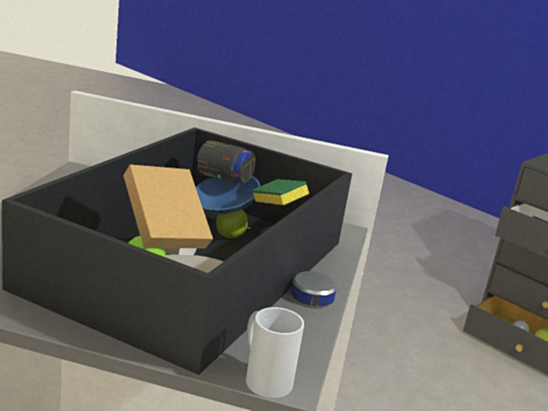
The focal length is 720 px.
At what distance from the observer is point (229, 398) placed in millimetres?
1094

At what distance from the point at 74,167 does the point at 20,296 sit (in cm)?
63.6

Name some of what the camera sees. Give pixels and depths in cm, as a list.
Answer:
- box (167, 208): 123.4 cm
- mug (273, 351): 105.1 cm
- can (313, 289): 133.5 cm
- sponge (281, 192): 141.0 cm

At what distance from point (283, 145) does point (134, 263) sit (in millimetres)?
702

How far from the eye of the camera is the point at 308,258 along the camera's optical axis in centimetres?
144.6

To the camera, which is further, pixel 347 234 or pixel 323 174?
pixel 347 234

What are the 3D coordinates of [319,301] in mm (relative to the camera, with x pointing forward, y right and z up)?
(1336, 85, -178)

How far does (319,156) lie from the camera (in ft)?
5.603

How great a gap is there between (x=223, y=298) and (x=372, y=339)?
5.964ft

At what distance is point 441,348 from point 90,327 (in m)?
1.944

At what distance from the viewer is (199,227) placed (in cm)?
124.6

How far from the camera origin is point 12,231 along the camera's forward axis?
47.11 inches

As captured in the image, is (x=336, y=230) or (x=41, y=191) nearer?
(x=41, y=191)

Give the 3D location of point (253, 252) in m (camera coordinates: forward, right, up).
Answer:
(1.167, -0.033, -0.075)

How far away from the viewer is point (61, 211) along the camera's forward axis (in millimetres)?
1316

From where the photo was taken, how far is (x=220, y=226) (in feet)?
5.009

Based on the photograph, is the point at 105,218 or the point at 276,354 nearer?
the point at 276,354

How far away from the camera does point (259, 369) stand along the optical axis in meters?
1.071
